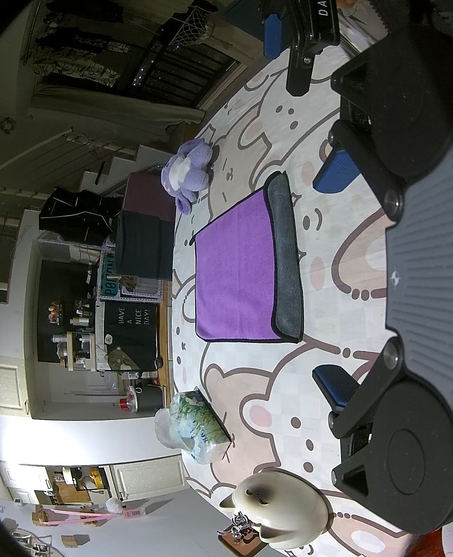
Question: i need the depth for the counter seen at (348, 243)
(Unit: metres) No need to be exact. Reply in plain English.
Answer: 0.34 m or so.

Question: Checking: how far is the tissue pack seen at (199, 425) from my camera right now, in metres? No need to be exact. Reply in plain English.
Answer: It's about 0.50 m away.

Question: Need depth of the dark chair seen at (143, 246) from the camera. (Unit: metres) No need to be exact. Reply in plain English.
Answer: The dark chair seen at (143, 246) sits about 1.35 m away.

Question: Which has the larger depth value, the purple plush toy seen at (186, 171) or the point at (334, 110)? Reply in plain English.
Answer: The purple plush toy seen at (186, 171) is more distant.

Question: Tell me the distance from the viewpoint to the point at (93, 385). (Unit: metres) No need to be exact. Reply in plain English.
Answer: It's 2.03 m away.

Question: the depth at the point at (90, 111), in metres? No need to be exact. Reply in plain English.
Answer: Approximately 2.19 m.

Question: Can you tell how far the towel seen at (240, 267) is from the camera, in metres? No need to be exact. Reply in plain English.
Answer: I'd say 0.52 m.

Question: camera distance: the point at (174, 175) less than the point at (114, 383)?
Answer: yes

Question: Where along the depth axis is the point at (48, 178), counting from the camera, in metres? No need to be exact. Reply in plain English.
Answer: Maybe 1.65 m.

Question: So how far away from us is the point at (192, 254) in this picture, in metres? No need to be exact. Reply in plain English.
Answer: It's about 0.71 m away.

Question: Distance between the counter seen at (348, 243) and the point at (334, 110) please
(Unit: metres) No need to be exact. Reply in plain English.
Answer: Just about 0.25 m.

